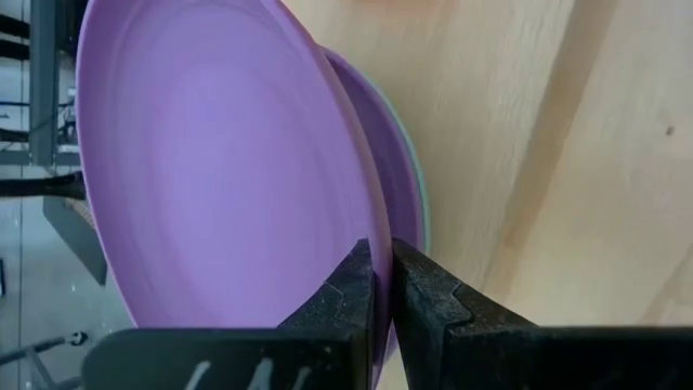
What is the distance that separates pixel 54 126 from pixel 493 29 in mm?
2729

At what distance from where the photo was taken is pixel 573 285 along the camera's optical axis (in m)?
0.27

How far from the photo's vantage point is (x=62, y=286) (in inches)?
126.12

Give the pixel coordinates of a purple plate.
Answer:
[226, 172]

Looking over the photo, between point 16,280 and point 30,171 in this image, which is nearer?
point 30,171

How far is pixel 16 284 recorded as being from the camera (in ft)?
11.94

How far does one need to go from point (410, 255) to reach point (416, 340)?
0.077 ft

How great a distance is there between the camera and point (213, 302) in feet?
0.60

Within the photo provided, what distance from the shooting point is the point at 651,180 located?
0.24 meters

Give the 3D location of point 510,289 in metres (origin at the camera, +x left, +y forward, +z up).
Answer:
(-0.138, 0.299, -0.078)

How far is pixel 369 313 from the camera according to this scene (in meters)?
0.07

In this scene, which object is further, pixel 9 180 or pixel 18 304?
pixel 18 304

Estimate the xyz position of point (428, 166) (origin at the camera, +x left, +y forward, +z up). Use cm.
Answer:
(-4.2, 18.5, 1.7)

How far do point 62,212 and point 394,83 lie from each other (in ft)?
13.02

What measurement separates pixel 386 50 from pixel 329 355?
0.617 ft

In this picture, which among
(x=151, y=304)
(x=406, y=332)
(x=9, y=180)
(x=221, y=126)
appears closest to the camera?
(x=406, y=332)

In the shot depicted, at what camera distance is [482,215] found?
171 millimetres

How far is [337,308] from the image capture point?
0.211 feet
